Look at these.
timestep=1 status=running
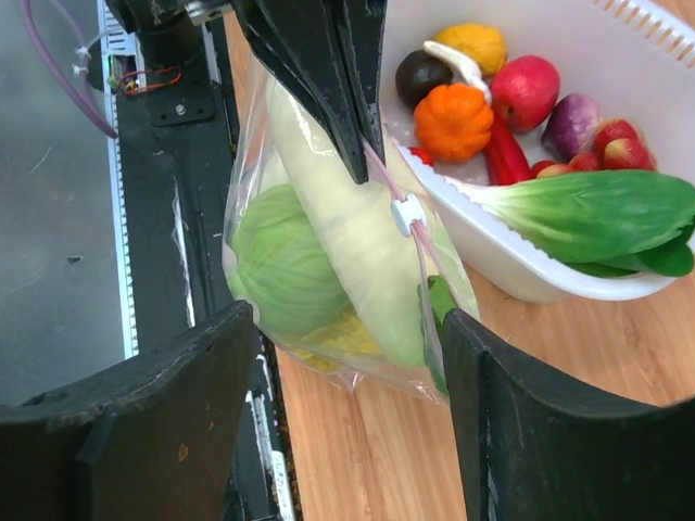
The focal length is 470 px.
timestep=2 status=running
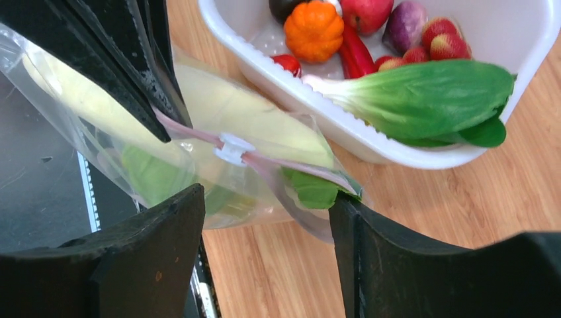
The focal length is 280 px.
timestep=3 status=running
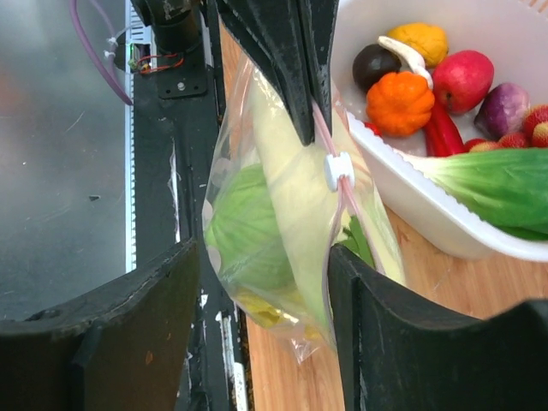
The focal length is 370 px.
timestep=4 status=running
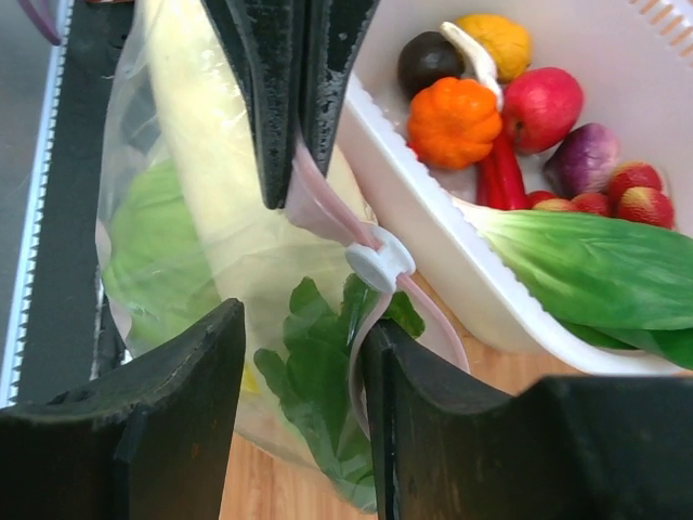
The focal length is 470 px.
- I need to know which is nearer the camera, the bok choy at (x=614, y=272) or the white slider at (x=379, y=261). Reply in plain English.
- Between the bok choy at (x=614, y=272) and the white slider at (x=379, y=261), the lens is nearest to the white slider.
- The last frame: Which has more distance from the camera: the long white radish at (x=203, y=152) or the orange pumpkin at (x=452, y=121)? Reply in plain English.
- Depth comparison of the orange pumpkin at (x=452, y=121) and the long white radish at (x=203, y=152): the farther is the orange pumpkin.
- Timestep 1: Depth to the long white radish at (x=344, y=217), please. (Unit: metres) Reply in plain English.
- Seen from the camera, the long white radish at (x=344, y=217) lies at a depth of 0.213 m.
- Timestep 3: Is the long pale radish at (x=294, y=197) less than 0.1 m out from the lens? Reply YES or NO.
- NO
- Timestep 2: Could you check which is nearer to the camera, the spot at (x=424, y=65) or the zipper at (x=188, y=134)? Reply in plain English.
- When the spot at (x=424, y=65) and the zipper at (x=188, y=134) are compared by distance to the camera, the closer is the zipper at (x=188, y=134).
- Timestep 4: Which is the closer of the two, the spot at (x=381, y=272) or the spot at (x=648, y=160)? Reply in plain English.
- Between the spot at (x=648, y=160) and the spot at (x=381, y=272), the nearer to the camera turns out to be the spot at (x=381, y=272).
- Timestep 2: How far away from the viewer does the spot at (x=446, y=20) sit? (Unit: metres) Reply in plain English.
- The distance from the camera to the spot at (x=446, y=20) is 0.338 m.
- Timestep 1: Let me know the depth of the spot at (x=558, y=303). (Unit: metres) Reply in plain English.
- The spot at (x=558, y=303) is at a depth of 0.476 m.
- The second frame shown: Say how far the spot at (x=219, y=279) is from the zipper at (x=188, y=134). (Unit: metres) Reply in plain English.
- Taking depth into account, the spot at (x=219, y=279) and the zipper at (x=188, y=134) are 0.302 m apart.
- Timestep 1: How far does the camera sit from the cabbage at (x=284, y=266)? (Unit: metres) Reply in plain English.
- The cabbage at (x=284, y=266) appears at a camera distance of 0.279 m.
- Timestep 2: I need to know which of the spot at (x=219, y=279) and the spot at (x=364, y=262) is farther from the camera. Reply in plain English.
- From the camera's viewpoint, the farther of the spot at (x=219, y=279) and the spot at (x=364, y=262) is the spot at (x=219, y=279).
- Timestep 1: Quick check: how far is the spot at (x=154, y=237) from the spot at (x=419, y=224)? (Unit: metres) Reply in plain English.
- Between the spot at (x=154, y=237) and the spot at (x=419, y=224), the distance is 0.377 m.
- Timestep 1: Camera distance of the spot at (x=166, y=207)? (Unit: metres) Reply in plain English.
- Measured from the camera, the spot at (x=166, y=207) is 0.495 m away.
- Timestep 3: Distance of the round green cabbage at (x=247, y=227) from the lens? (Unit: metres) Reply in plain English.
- The estimated depth of the round green cabbage at (x=247, y=227) from the camera is 0.252 m.
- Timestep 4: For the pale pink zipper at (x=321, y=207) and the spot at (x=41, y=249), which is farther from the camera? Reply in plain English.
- Of the two, the pale pink zipper at (x=321, y=207) and the spot at (x=41, y=249), the farther is the spot at (x=41, y=249).
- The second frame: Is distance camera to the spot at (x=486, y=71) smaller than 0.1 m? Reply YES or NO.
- NO
